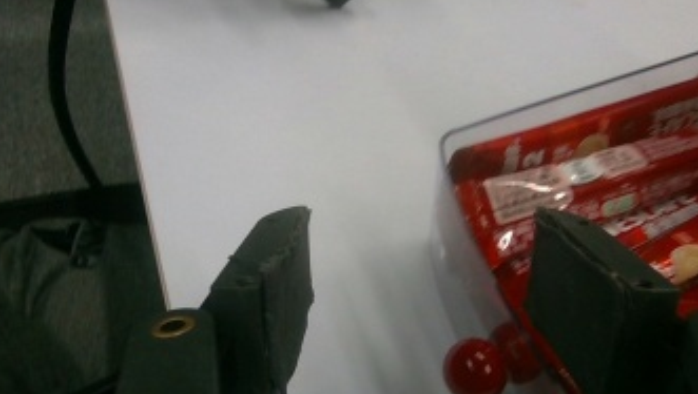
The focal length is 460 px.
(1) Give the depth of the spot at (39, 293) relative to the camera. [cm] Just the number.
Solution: 31.1
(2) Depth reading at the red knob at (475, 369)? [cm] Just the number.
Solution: 11.7
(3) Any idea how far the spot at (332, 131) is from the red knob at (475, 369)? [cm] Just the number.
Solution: 13.4
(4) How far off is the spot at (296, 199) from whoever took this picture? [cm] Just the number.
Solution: 19.2
